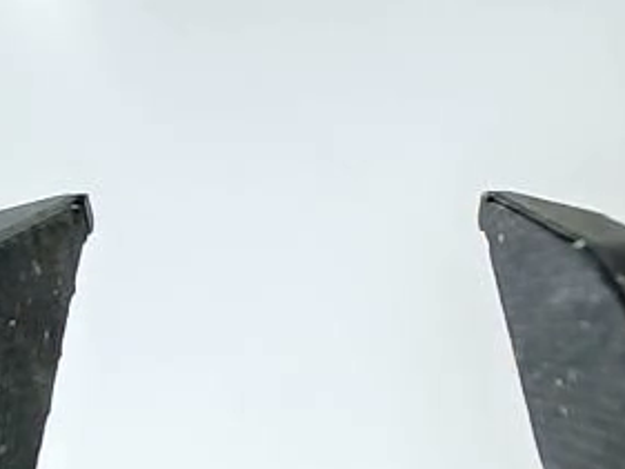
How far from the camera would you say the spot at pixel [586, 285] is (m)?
0.07m.
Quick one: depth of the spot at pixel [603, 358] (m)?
0.07m.
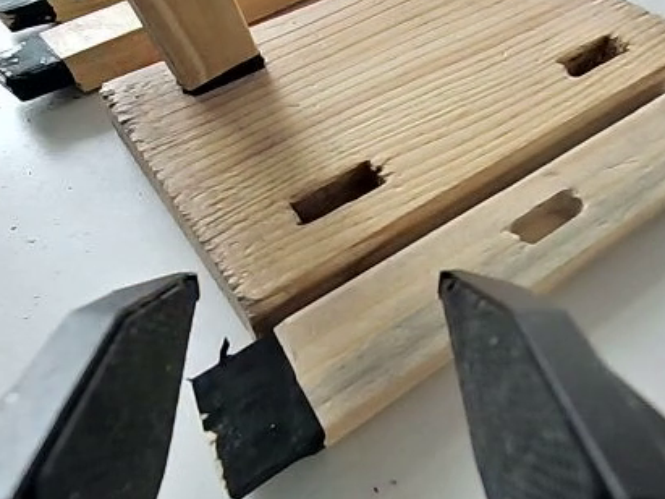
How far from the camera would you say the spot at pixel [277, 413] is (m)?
0.13m.
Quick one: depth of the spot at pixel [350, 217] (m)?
0.16m.
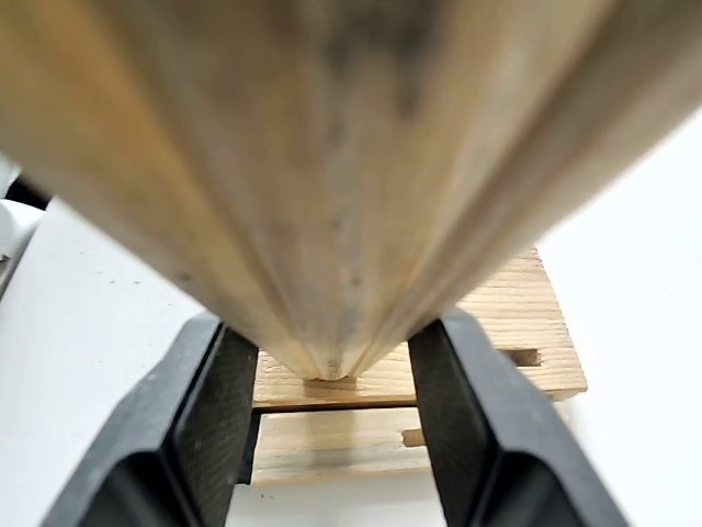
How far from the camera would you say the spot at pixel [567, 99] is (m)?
0.04m.
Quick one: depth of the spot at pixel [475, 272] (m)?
0.06m.
